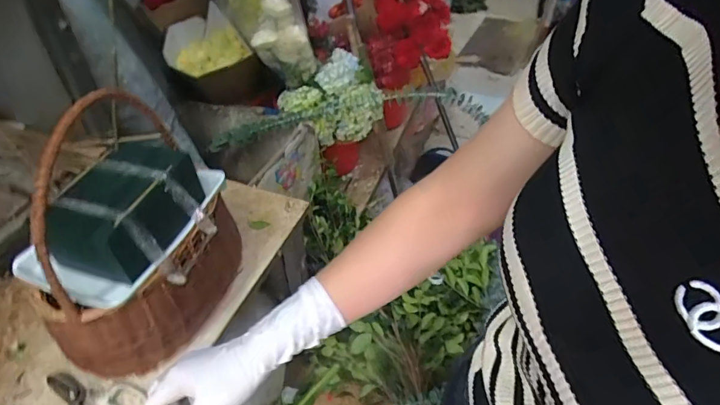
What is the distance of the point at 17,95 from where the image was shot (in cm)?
99.8

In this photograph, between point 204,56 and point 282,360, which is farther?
point 204,56

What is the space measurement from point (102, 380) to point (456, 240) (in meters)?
0.494

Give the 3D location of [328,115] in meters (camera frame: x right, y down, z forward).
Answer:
(-0.080, -0.221, 1.143)

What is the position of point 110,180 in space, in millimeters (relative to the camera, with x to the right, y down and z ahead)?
(-303, -27, 533)

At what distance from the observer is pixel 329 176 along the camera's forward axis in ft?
3.958

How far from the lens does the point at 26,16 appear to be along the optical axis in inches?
30.38

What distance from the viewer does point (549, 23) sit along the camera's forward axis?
2.450 metres

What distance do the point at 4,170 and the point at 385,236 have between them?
0.885 m

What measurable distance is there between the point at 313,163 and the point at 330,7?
1.710 feet

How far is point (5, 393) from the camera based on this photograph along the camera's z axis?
56.0cm

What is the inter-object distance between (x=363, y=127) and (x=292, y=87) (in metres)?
0.210

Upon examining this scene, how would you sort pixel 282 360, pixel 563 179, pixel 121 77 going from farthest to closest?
pixel 121 77 > pixel 282 360 > pixel 563 179

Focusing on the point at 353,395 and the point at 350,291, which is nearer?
the point at 350,291

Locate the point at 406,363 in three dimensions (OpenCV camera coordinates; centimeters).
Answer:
(9.3, 32.5, 90.8)

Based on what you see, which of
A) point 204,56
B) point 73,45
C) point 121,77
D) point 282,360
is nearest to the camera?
point 282,360

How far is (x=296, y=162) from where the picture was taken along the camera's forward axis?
42.60 inches

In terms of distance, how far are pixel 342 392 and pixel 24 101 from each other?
987 mm

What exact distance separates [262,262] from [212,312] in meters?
0.115

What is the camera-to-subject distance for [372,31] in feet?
4.341

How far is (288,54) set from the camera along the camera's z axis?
1065 mm

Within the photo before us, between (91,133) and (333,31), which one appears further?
(333,31)

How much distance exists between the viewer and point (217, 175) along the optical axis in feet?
1.984
